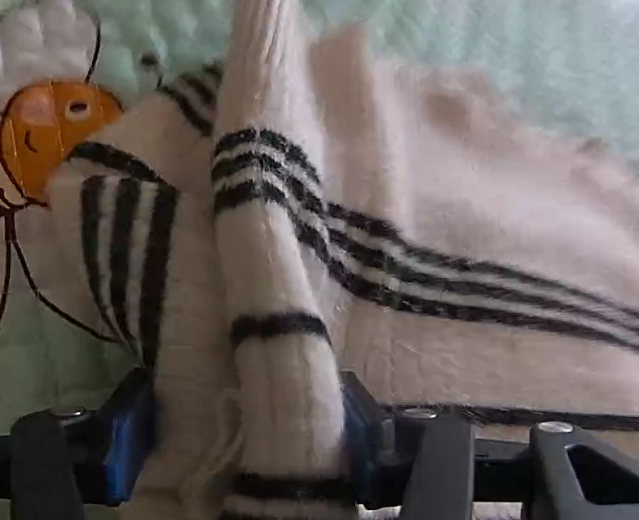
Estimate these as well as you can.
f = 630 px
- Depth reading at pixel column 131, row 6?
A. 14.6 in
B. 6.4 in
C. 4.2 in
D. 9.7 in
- D
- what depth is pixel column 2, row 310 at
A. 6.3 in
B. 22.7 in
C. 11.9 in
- A
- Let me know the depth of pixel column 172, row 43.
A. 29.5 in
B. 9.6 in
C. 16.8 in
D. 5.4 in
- B
